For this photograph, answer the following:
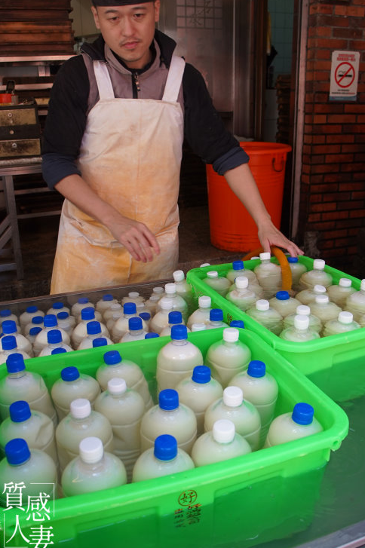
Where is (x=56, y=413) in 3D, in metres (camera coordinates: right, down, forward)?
(-0.30, 0.34, 1.14)

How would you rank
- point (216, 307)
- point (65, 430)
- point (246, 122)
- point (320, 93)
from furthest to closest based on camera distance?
point (246, 122) > point (320, 93) > point (216, 307) > point (65, 430)

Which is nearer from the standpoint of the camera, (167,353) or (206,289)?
(167,353)

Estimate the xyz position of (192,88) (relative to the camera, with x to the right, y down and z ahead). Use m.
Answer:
(0.05, -0.83, 2.12)

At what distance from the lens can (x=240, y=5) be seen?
5018mm

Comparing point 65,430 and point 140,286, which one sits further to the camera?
point 140,286

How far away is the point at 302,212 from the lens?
4.31 m

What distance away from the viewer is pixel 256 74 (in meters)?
5.14

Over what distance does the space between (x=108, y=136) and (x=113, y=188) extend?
234 millimetres

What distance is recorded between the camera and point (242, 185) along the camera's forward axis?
212 centimetres

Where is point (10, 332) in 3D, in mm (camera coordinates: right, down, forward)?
(-532, 182, 1465)

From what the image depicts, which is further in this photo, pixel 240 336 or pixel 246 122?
pixel 246 122

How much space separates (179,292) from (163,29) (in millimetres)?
4238

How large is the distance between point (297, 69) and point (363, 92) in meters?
0.61

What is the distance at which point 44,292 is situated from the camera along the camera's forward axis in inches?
159

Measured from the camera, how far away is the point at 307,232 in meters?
4.32

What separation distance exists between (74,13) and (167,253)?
7.33 metres

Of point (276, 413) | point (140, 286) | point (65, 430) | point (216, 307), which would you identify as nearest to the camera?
point (65, 430)

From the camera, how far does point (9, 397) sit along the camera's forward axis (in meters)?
1.07

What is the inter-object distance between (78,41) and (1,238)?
16.7ft

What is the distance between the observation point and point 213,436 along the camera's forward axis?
895mm

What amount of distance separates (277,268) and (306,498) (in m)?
1.04

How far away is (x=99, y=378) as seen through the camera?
1153 mm
